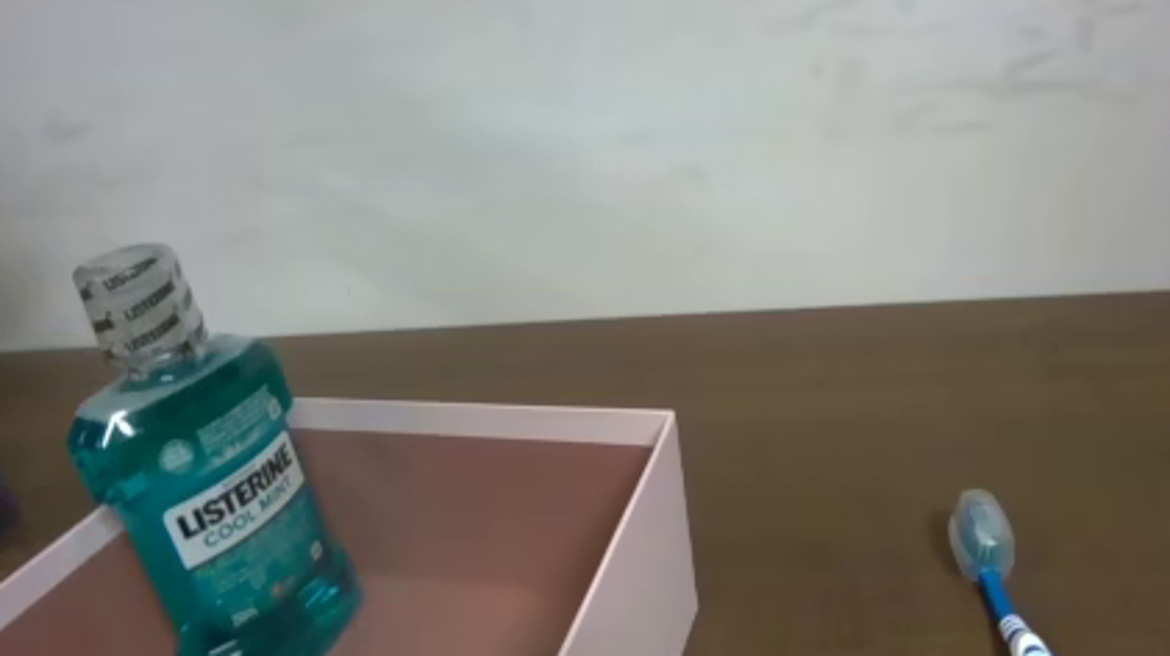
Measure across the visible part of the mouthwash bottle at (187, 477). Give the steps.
Physical size ≈ 6.2 cm
Endpoints: (118, 512), (287, 428)
Size in pixels = √((287 - 118)² + (512 - 428)²) = 189 px
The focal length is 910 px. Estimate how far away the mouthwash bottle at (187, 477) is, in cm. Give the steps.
Distance from the camera = focal length × physical size / size in pixels = 910 × 6.2 / 189 = 29.9 cm
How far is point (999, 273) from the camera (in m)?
0.58
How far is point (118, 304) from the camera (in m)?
0.28
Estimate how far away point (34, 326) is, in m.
0.76
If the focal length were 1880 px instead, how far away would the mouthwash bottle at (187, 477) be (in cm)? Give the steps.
Distance from the camera = focal length × physical size / size in pixels = 1880 × 6.2 / 189 = 61.7 cm
